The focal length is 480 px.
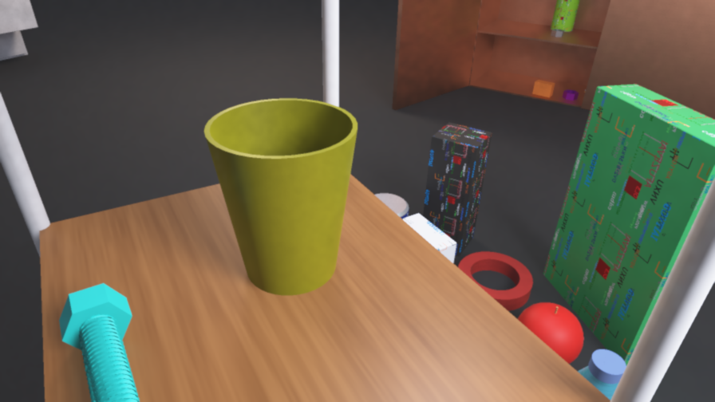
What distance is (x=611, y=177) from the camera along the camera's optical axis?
2.051ft

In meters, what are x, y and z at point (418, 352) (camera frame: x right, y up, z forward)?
(0.035, -0.088, 0.281)

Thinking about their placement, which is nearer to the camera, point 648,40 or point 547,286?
point 547,286

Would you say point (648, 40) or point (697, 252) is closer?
point (697, 252)

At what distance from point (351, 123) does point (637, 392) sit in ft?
0.680

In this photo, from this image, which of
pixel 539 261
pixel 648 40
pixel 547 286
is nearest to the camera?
pixel 547 286

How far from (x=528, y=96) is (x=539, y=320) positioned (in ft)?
3.573

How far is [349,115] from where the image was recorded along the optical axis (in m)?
0.305

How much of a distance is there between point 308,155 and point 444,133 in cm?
54.7

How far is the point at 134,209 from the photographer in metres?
0.404

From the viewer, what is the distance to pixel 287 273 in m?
0.307

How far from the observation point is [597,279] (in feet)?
2.205

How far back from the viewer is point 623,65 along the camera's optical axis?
135.2 cm

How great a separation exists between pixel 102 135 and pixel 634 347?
4.018 ft

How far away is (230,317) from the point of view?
0.992 ft

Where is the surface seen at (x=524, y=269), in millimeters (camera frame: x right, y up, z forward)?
(267, -110, 774)

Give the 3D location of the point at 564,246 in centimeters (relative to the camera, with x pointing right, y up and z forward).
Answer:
(31.6, -6.9, 73.7)

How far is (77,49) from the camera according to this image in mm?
1907

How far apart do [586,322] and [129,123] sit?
1184mm

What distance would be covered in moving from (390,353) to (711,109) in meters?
1.413

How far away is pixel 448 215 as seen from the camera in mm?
810

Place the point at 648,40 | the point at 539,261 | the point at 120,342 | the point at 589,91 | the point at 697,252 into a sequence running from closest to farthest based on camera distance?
the point at 697,252 < the point at 120,342 < the point at 539,261 < the point at 648,40 < the point at 589,91
